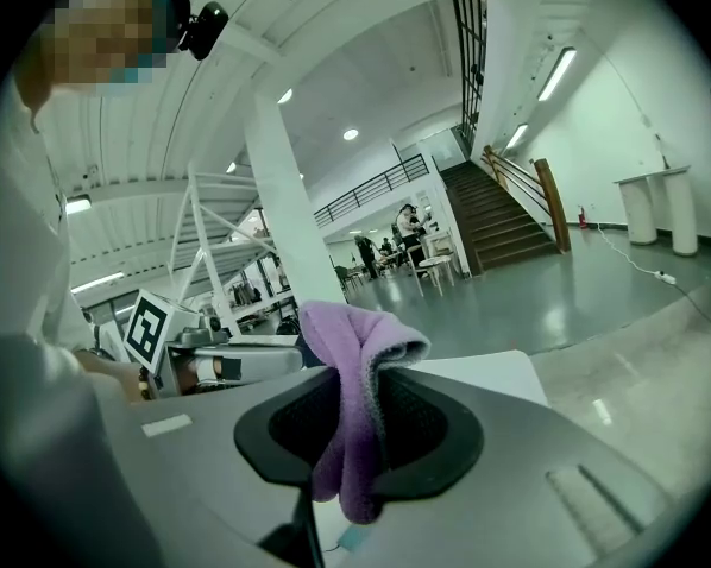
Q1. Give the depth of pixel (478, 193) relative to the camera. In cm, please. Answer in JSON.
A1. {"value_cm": 336.5}

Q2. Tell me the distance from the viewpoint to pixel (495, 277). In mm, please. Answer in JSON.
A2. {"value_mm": 1908}

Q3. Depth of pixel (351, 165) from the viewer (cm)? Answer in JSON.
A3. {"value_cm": 641.7}

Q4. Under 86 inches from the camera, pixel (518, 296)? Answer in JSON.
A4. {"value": true}

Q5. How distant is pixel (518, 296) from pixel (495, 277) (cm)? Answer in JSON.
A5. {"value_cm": 69.4}

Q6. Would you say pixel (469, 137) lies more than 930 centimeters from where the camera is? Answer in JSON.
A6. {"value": false}

